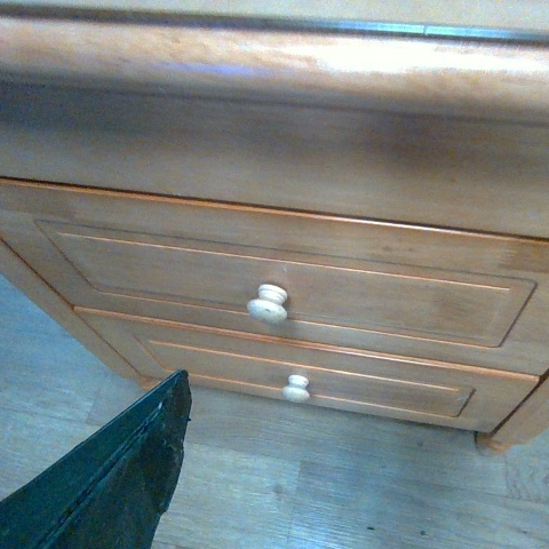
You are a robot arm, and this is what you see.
Input: How far would my fingertips travel in a straight line to get to the smaller-looking knob at (x=296, y=390)? In inches, please. Round it. Format: JSON
Output: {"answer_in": 12}
